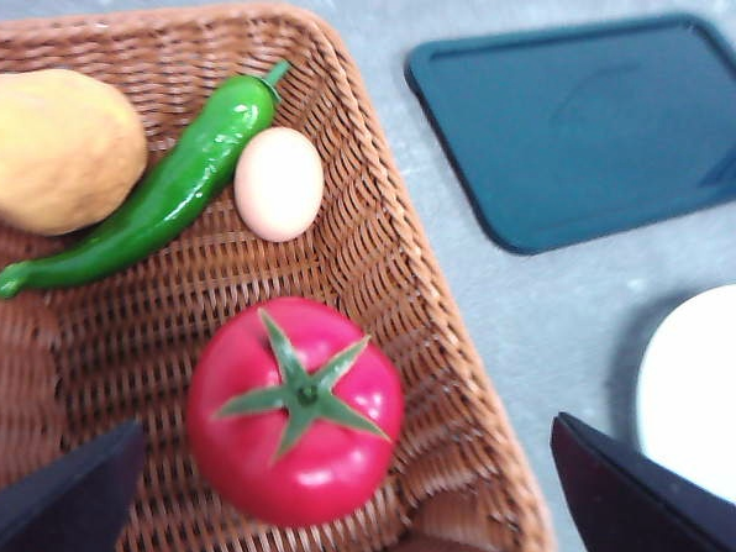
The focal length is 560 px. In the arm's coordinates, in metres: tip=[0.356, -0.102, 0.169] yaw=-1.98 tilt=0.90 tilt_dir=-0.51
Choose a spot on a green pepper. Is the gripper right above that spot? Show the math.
Green pepper: pixel (196, 169)
Going straight down, the gripper lands at: (325, 499)
Offset right in the picture ≈ -0.065 m
Offset up in the picture ≈ 0.158 m
Picture right, in the arm's axes = (cos(yaw), sin(yaw)) = (cos(-1.98), sin(-1.98)) = (-0.398, -0.917)
Picture up, in the arm's axes = (-sin(yaw), cos(yaw)) = (0.917, -0.398)
Move = offset right × picture right + offset up × picture up = -0.065 × (-0.398, -0.917) + 0.158 × (0.917, -0.398) = (0.171, -0.003) m
Target = tip + move = (0.356, -0.102) + (0.171, -0.003) = (0.527, -0.105) m
Length of the move = √(0.171² + (-0.003)²) = 0.171 m
Lined up (within 0.02 m)? 0.171 ≥ 0.02, so no
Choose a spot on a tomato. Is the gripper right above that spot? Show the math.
Tomato: pixel (293, 431)
Going straight down, the gripper lands at: (325, 499)
Offset right in the picture ≈ -0.012 m
Offset up in the picture ≈ 0.019 m
Picture right, in the arm's axes = (cos(yaw), sin(yaw)) = (cos(-1.98), sin(-1.98)) = (-0.398, -0.917)
Picture up, in the arm's axes = (-sin(yaw), cos(yaw)) = (0.917, -0.398)
Move = offset right × picture right + offset up × picture up = -0.012 × (-0.398, -0.917) + 0.019 × (0.917, -0.398) = (0.022, 0.003) m
Target = tip + move = (0.356, -0.102) + (0.022, 0.003) = (0.378, -0.099) m
Length of the move = √(0.022² + 0.003²) = 0.022 m
Lined up (within 0.02 m)? 0.022 ≥ 0.02, so no
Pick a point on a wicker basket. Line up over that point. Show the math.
Wicker basket: pixel (51, 367)
Going straight down, the gripper lands at: (325, 499)
Offset right in the picture ≈ -0.116 m
Offset up in the picture ≈ 0.062 m
Picture right, in the arm's axes = (cos(yaw), sin(yaw)) = (cos(-1.98), sin(-1.98)) = (-0.398, -0.917)
Picture up, in the arm's axes = (-sin(yaw), cos(yaw)) = (0.917, -0.398)
Move = offset right × picture right + offset up × picture up = -0.116 × (-0.398, -0.917) + 0.062 × (0.917, -0.398) = (0.103, 0.082) m
Target = tip + move = (0.356, -0.102) + (0.103, 0.082) = (0.459, -0.020) m
Length of the move = √(0.103² + 0.082²) = 0.132 m
Lined up already (within 0.02 m)? 0.132 ≥ 0.02, so no
